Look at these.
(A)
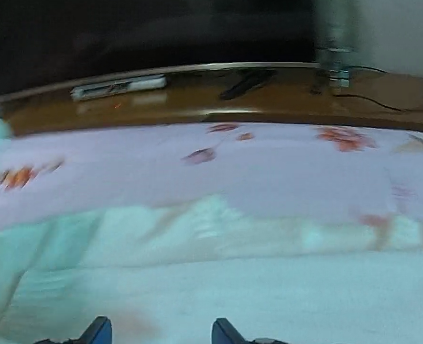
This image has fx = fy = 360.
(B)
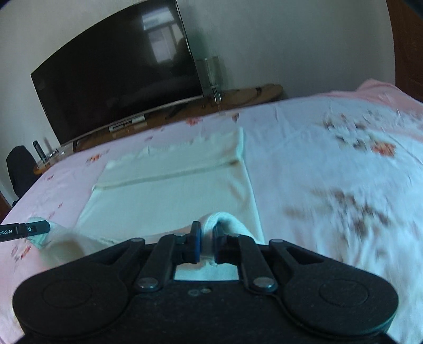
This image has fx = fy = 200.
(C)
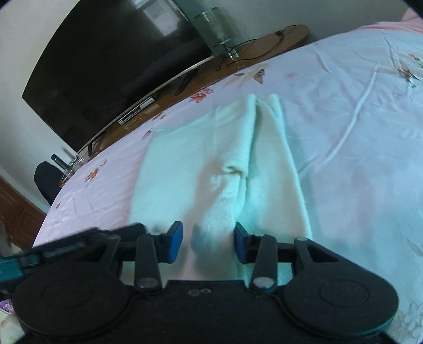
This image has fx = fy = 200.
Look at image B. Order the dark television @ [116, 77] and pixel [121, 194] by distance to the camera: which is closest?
pixel [121, 194]
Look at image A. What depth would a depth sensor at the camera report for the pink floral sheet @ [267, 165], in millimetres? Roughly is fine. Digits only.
359
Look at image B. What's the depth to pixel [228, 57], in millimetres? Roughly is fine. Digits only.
1130
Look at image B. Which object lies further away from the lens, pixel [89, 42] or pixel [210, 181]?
pixel [89, 42]
